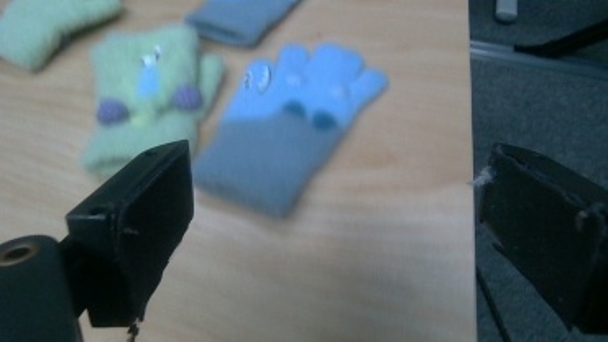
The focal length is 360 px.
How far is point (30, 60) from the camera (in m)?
0.244
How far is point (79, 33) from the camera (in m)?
0.279
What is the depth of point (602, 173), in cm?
89.5
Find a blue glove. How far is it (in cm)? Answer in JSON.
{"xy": [301, 97], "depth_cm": 21.3}
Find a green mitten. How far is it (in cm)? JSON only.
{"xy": [156, 79], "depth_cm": 21.1}
